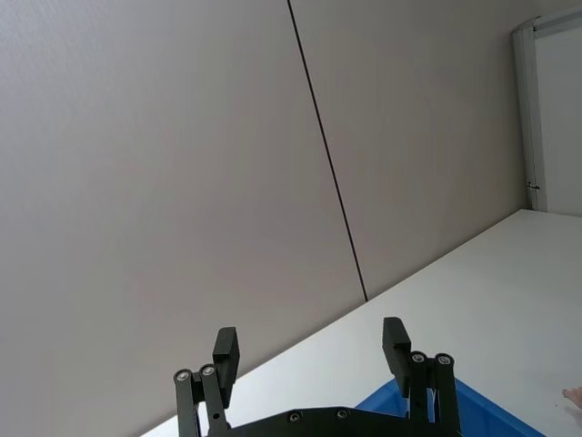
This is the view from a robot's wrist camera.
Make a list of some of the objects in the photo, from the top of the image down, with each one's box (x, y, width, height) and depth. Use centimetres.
- white framed board: [513, 7, 69, 209], 60.7 cm
- blue plastic bin: [356, 380, 187, 57], 29.8 cm

